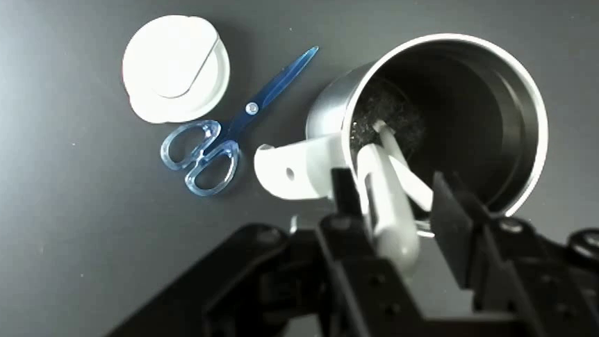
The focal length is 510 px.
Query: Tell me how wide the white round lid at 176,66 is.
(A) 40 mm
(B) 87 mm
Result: B
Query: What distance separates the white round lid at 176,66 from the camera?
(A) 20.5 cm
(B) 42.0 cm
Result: B
